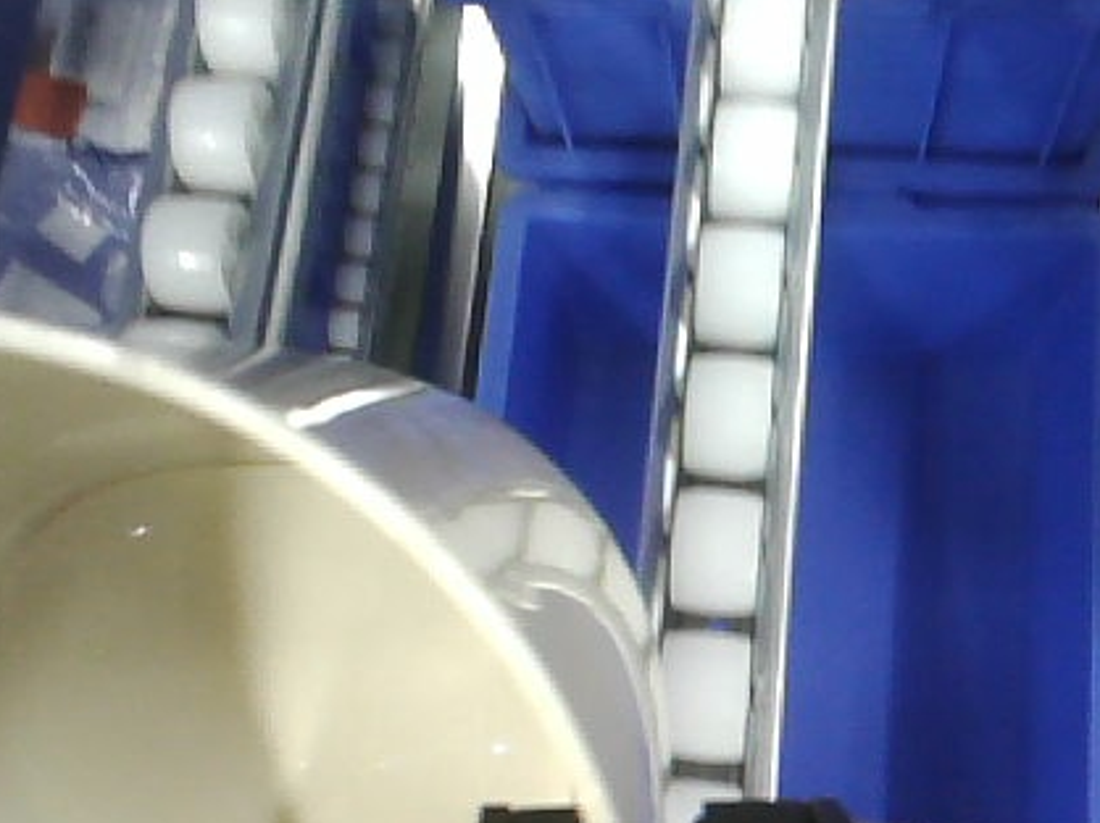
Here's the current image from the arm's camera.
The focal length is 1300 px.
**Please state where the white rollers is relative to the camera as three numbers (x, y, z) in inches, using axes x right, y down, z forward.**
0.7, -1.1, 13.2

